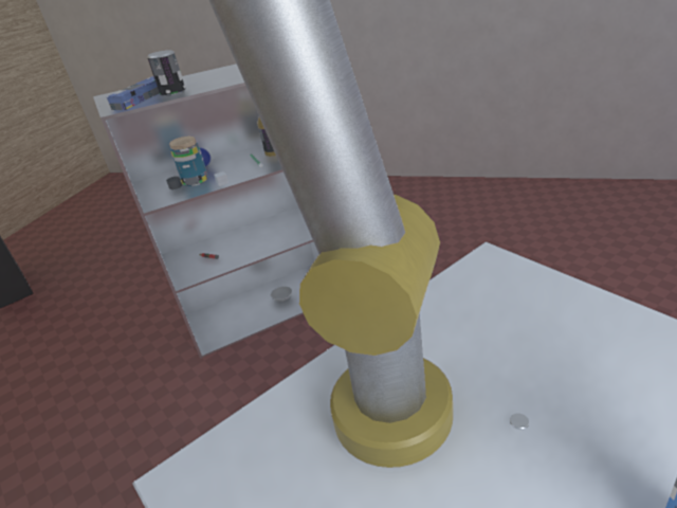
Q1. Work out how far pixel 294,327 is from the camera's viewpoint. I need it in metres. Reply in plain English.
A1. I'd say 1.903 m.

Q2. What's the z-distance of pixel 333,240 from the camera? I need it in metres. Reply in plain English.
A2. 0.365 m, roughly.

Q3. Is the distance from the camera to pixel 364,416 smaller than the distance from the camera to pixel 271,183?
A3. Yes

